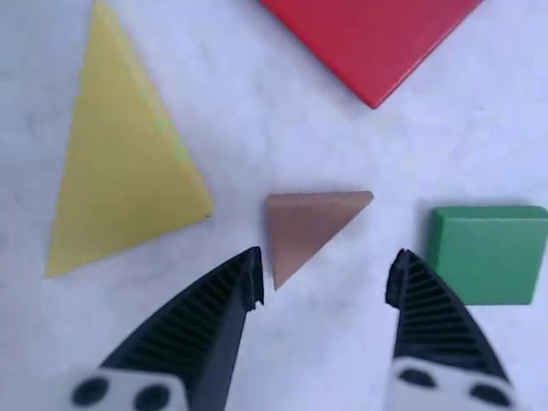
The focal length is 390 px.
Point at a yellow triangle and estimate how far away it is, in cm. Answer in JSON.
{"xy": [121, 162], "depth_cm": 12.7}
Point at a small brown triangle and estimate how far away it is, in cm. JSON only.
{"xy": [303, 224], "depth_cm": 12.7}
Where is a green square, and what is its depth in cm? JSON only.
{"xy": [488, 253], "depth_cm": 12.5}
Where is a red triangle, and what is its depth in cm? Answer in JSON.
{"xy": [375, 33], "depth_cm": 10.3}
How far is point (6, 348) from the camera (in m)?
0.169
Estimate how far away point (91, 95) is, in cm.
11.9
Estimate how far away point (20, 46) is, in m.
0.115
